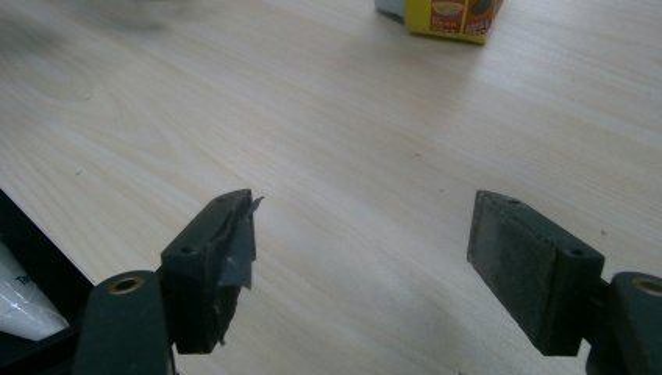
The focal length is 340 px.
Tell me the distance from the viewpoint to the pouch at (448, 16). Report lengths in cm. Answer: about 19.2 cm
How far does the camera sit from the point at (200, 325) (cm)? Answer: about 6.8 cm
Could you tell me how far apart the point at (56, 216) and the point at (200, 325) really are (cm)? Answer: about 14.3 cm
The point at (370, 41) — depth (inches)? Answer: about 8.3 in
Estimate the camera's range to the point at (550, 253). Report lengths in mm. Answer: about 66 mm
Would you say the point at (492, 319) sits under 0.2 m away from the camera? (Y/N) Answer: Y
